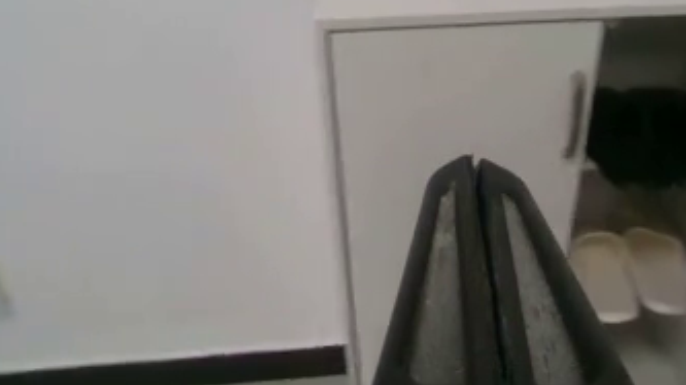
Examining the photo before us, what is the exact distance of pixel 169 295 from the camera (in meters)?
0.987

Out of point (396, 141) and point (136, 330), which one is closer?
point (396, 141)

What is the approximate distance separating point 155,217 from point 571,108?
56.9 centimetres

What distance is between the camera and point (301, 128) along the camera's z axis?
0.838m

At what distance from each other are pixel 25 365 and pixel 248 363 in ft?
1.056

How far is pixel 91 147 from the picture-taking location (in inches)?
33.48

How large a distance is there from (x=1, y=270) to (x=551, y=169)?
0.741 metres

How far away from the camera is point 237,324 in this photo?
1.024 m

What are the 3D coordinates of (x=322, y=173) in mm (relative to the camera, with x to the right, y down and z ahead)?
(-24, -24, 870)

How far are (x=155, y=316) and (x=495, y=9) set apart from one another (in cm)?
70.9

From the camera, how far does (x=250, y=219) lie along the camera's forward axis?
3.007 ft

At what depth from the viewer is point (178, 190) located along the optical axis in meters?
0.888

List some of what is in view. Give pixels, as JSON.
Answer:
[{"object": "cabinet", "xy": [464, 141]}]

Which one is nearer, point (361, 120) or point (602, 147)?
point (361, 120)

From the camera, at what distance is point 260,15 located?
760 millimetres

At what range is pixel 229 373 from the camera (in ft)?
3.524

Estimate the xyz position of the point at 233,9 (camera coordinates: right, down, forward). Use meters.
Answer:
(-0.115, -0.198, 0.758)

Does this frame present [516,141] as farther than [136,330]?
No
